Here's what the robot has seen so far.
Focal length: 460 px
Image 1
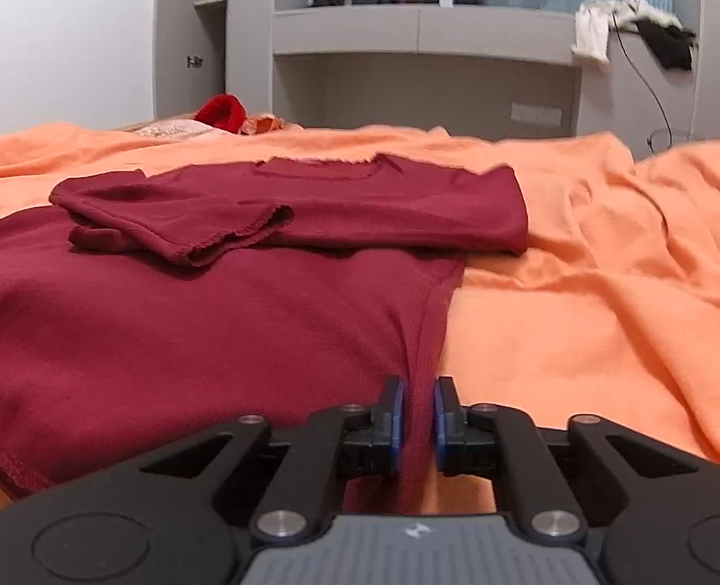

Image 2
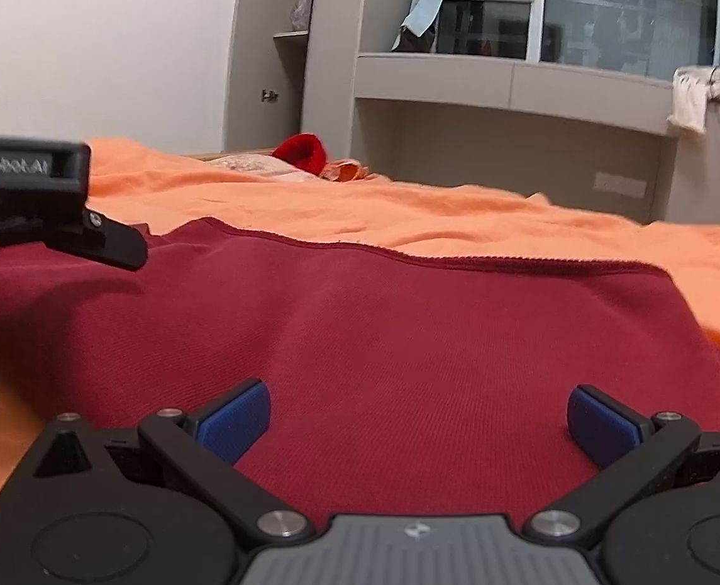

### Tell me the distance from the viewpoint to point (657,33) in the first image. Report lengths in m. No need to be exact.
Around 1.4 meters.

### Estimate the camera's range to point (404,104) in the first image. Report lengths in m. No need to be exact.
Roughly 2.5 meters.

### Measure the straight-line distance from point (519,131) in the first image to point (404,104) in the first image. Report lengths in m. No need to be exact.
approx 0.7 meters

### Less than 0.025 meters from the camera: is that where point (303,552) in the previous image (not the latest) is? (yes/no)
no

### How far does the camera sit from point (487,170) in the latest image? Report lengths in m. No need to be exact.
That's 2.4 meters.

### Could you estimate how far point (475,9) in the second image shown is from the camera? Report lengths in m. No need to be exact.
Approximately 2.4 meters.

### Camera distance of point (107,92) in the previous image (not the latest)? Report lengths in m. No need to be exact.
Point (107,92) in the previous image (not the latest) sits about 1.9 meters away.

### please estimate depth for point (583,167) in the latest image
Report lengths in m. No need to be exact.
It's about 2.2 meters away.

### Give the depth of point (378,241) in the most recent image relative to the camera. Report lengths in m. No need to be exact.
0.5 meters or so.

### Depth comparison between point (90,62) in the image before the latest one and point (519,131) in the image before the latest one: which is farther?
Point (519,131) in the image before the latest one is further.

